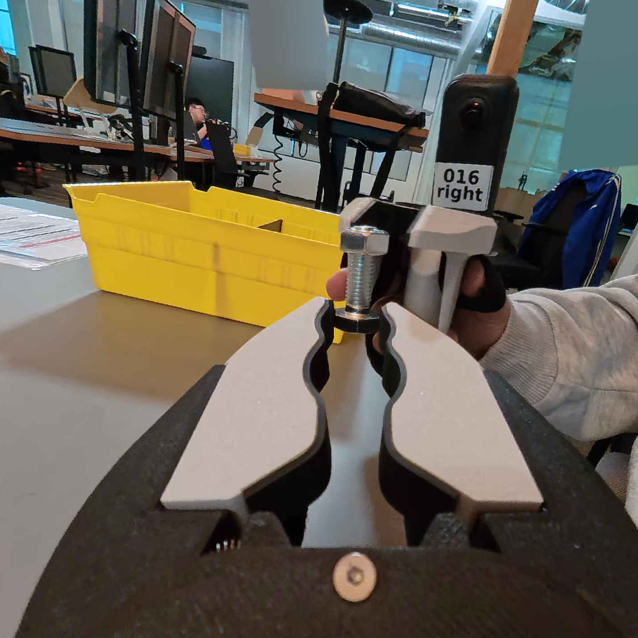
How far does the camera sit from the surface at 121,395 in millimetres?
around 263 mm
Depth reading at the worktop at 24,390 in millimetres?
around 258 mm
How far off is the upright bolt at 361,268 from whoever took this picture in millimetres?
around 127 mm
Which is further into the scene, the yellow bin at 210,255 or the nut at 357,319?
the yellow bin
